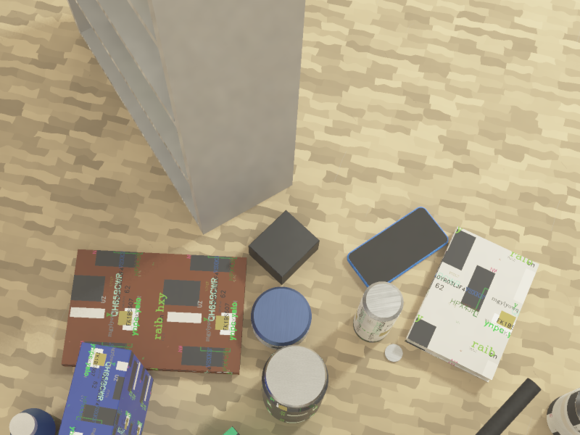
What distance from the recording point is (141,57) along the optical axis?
93.0 cm

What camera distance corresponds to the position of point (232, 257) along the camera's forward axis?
1185mm

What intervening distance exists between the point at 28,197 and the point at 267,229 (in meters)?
0.37

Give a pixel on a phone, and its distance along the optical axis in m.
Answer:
(398,248), 1.201 m

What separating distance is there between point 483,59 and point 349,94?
23.3cm

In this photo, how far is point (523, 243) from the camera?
1217 mm

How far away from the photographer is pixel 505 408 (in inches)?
40.00

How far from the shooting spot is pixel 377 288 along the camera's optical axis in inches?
41.24

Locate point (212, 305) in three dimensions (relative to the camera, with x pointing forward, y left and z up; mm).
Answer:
(1158, 110, -125)

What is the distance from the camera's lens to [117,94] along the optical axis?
128.9 centimetres

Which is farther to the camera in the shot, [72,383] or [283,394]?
[283,394]

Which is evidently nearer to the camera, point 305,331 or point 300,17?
point 300,17

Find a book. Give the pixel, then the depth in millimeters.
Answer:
(159, 309), 1154 millimeters

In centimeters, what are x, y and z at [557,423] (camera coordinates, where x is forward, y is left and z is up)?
(108.1, -35.6, -27.3)

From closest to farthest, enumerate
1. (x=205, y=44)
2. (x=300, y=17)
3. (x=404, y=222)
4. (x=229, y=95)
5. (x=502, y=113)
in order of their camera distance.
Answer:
(x=205, y=44), (x=300, y=17), (x=229, y=95), (x=404, y=222), (x=502, y=113)

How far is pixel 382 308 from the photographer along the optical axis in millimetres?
1038

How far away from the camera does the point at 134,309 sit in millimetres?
1153

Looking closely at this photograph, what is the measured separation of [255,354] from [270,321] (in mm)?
56

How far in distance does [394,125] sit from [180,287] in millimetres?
419
